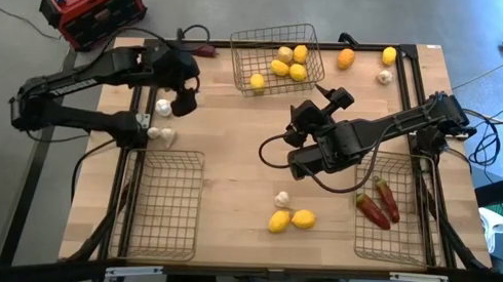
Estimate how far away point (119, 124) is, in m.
0.90
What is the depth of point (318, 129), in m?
0.71
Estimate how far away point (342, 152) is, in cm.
60.1
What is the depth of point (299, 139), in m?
0.76
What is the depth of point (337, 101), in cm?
71.5
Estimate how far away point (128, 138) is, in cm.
93.3
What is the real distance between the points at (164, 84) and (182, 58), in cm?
10.3
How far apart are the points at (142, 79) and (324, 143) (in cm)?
40.8
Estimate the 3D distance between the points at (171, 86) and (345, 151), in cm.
45.5
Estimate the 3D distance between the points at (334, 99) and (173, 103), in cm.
40.1
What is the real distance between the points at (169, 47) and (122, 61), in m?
0.10
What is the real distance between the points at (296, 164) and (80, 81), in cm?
47.1
